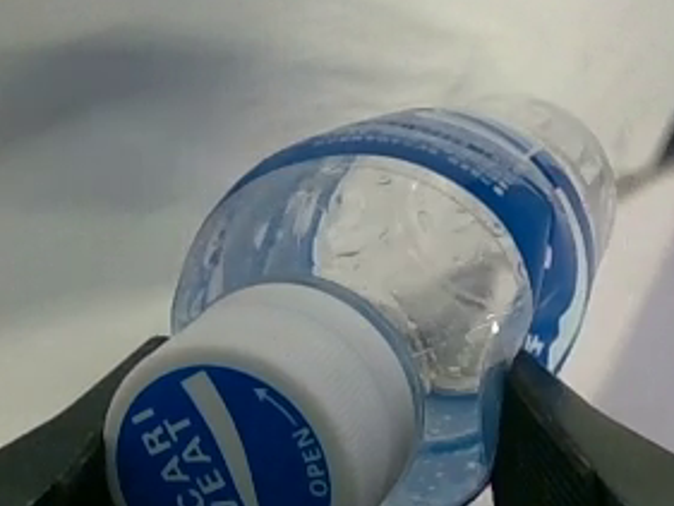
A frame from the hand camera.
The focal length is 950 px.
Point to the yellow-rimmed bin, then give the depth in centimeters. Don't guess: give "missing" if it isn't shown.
missing
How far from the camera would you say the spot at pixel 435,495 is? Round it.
14cm
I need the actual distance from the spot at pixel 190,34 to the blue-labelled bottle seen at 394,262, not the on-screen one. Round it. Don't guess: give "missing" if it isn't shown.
10cm
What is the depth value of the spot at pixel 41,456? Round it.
10cm
